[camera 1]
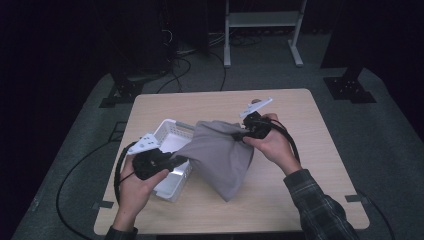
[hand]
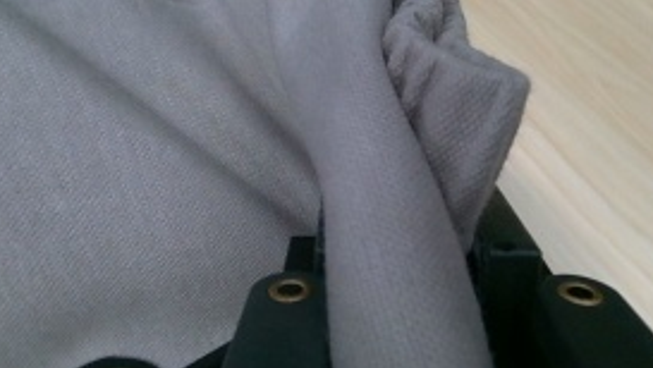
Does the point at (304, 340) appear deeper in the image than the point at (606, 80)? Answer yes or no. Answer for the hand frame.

no

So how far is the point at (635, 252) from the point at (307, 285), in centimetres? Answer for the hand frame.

21.7

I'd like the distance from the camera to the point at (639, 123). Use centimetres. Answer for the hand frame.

26.4

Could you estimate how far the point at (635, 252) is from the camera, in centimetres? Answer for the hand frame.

23.5

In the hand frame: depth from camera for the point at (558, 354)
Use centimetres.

6.3

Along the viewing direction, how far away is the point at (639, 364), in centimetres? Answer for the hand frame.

5.7

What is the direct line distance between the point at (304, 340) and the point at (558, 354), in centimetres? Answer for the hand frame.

3.1

